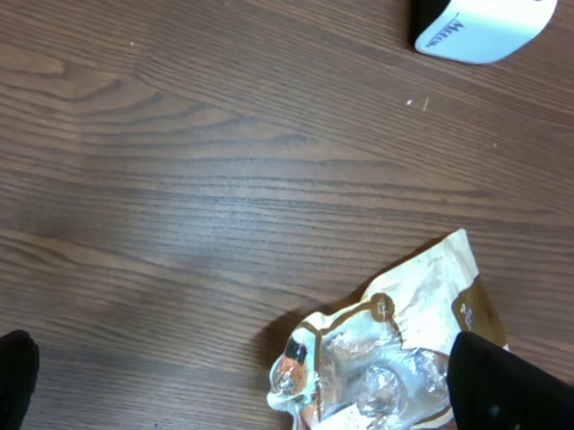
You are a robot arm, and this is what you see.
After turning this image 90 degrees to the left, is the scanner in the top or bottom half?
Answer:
top
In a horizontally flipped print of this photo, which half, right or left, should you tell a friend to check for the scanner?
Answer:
left
